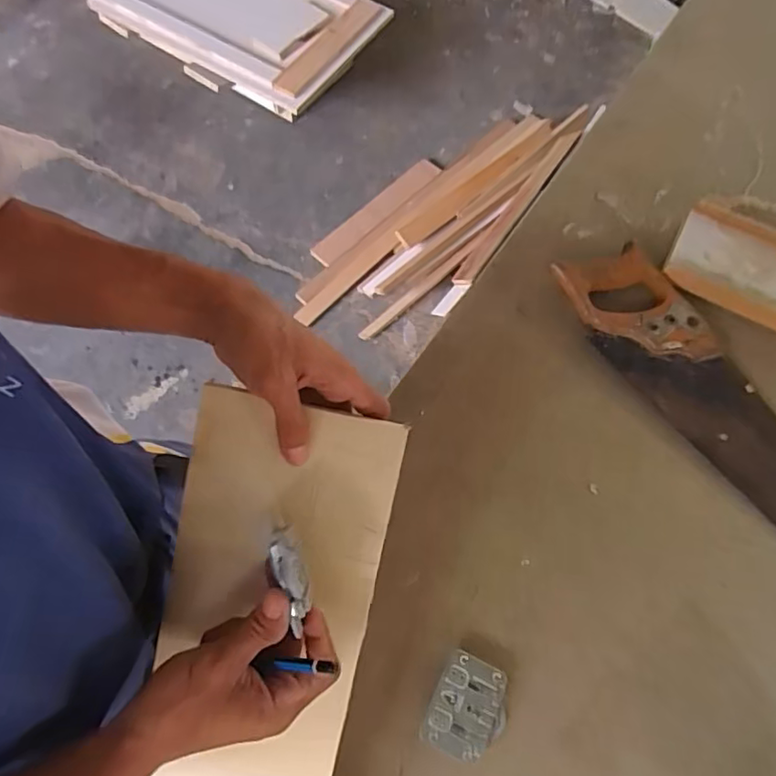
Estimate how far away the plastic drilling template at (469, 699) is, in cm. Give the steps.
Endpoints: (490, 664), (445, 754)
Real span ≈ 8.9 cm
Span in pixels = √((490 − 445)² + (754 − 664)²) = 101 px
Focal length ≈ 580 px
Depth = focal length × real span / span in pixels = 580 × 8.9 / 101 = 51.1 cm
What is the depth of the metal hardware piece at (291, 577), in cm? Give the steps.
Endpoints: (276, 528), (299, 639)
Real span ≈ 7.0 cm
Span in pixels = √((299 − 276)² + (639 − 528)²) = 113 px
Depth = focal length × real span / span in pixels = 580 × 7.0 / 113 = 35.9 cm
